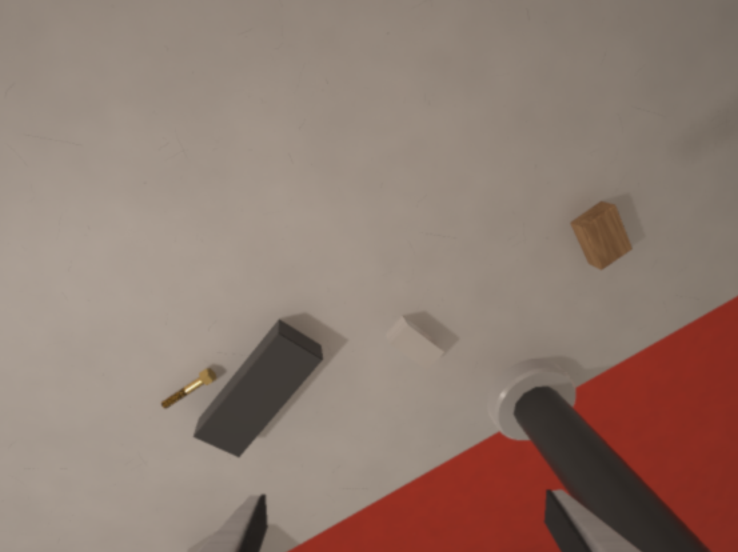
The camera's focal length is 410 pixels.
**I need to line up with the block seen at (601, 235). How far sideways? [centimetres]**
18.9 centimetres right

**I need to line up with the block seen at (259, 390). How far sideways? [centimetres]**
10.4 centimetres left

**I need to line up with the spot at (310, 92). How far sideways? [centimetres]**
5.3 centimetres left

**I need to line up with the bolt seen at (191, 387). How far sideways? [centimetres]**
16.3 centimetres left

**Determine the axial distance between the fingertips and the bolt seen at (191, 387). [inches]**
8.6 inches

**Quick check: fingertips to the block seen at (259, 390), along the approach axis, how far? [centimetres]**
21.2 centimetres

